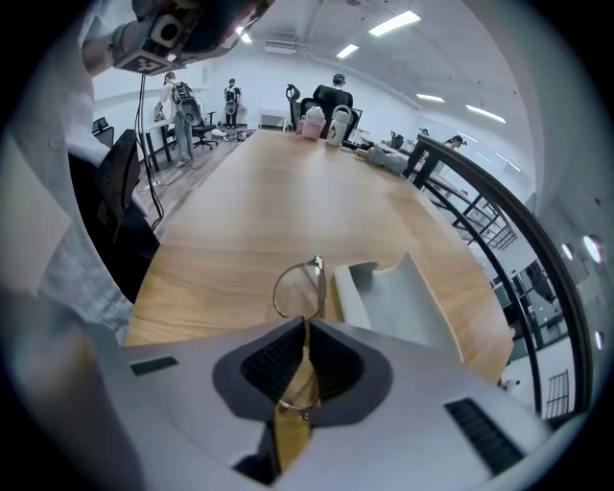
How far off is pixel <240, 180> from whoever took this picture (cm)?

27.9 cm

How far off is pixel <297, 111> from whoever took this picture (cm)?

112.4 cm

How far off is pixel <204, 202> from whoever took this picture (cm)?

21.4 cm

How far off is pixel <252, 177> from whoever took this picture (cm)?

29.6 cm

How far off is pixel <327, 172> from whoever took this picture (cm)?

40.4 cm

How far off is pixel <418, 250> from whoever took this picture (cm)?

26.3 cm

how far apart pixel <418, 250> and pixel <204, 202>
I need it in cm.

42.6 cm

